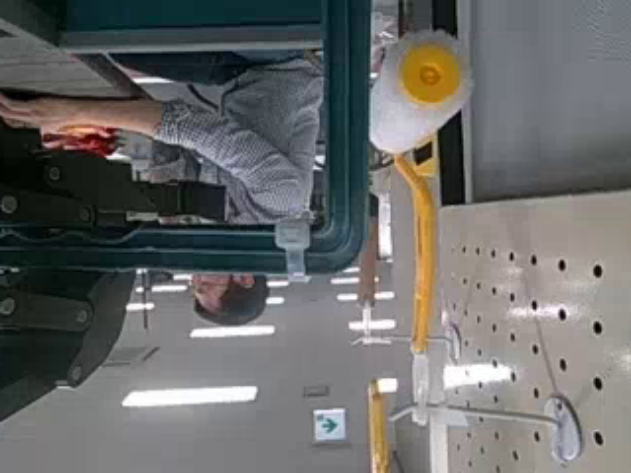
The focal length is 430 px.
The distance from the camera to the checked shirt at [245, 138] is 100.6 cm.
The camera sees pixel [537, 150] at a depth of 31.2 cm.
Pixel [16, 64] is at a depth of 68.3 cm.
The distance between the lens and pixel [555, 219] is 24.5 cm.
The distance between the lens and pixel [60, 243] is 11.6 cm.
The distance from the camera to pixel [430, 432] is 211.4 cm.
